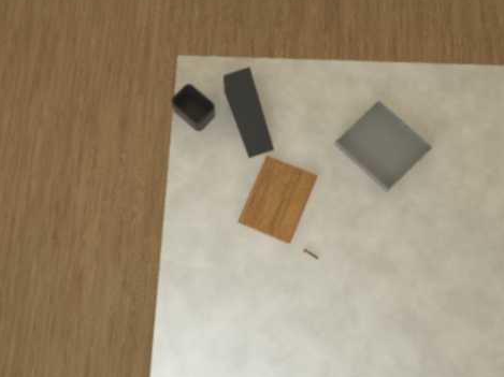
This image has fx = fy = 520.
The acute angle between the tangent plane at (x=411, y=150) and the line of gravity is 90°.
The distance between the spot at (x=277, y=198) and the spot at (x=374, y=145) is 10 in.
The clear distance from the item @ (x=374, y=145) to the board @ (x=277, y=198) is 3 in.
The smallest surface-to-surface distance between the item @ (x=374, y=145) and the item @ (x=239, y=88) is 5 in.
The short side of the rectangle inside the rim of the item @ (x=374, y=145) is 5 in.
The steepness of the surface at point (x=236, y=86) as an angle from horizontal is 25°.
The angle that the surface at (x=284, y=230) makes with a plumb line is 90°.
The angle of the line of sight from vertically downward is 16°.
